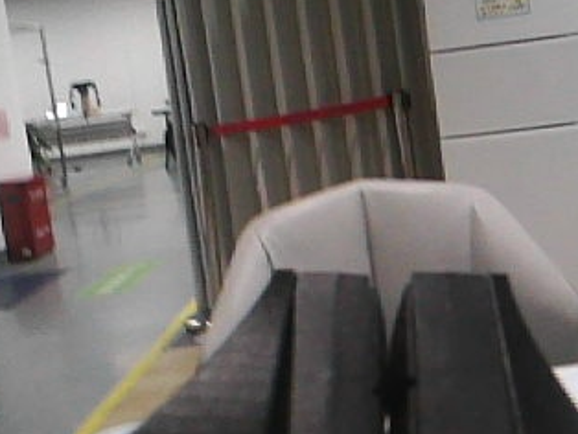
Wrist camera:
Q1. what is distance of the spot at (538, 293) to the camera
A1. Around 1087 mm.

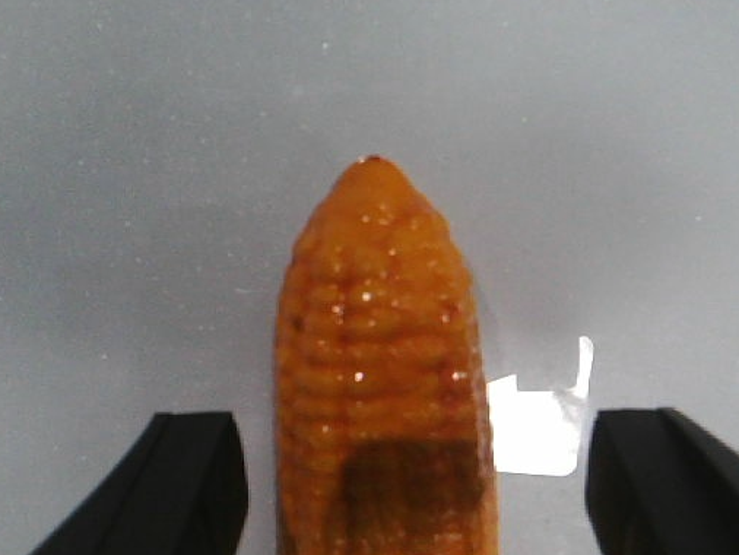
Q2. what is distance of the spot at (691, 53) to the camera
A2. Around 141 mm.

